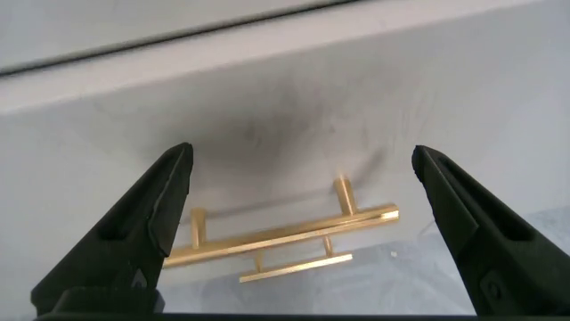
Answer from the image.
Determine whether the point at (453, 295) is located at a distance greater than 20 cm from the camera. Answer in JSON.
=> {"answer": true}
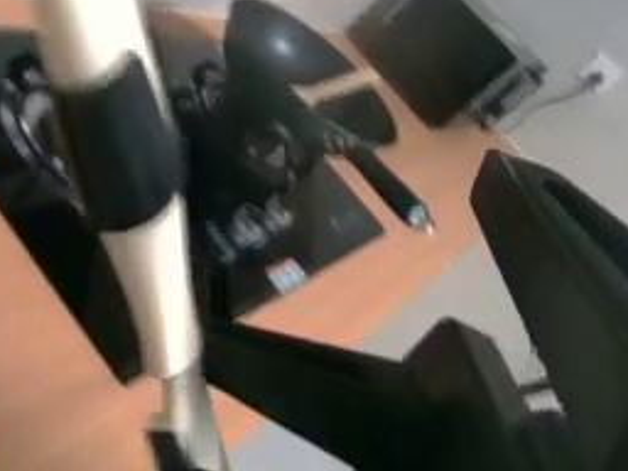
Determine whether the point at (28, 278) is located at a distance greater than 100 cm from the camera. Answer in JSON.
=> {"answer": false}
